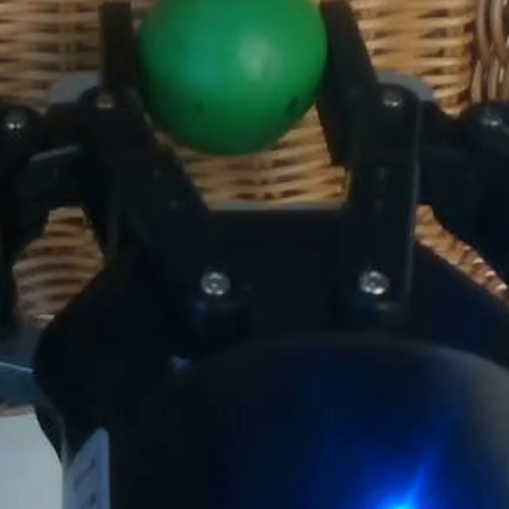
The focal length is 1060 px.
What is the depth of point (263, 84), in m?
0.201
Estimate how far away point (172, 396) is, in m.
0.123
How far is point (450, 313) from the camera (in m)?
0.138
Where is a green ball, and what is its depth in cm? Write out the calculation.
Location: (233, 37)
Opposite edges: (140, 55), (324, 55)
Size in the image = 324 - 140 = 184 px
Physical size: about 3.6 cm
Distance from the camera = focal length * physical size / size in the image = 1060 * 3.6 / 184 = 20.7 cm
